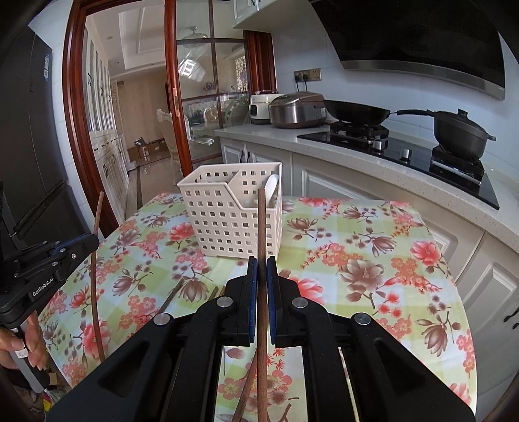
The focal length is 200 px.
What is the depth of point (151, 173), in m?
3.53
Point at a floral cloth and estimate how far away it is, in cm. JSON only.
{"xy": [370, 257], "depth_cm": 32.0}
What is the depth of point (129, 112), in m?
4.16
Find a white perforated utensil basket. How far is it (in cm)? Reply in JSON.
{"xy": [220, 194], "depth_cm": 27.9}
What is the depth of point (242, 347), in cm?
21.0
